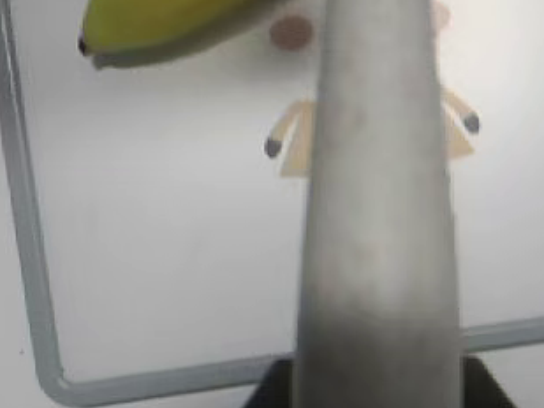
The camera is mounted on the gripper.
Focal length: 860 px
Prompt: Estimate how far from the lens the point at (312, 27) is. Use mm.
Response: 269 mm

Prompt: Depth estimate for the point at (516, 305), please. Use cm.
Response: 26.0 cm

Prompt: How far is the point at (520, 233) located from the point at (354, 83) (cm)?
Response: 17.6 cm

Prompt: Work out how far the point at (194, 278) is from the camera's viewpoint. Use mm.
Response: 272 mm

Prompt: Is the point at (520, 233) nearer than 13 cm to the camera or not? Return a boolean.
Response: False

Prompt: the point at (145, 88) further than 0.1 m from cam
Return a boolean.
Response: True

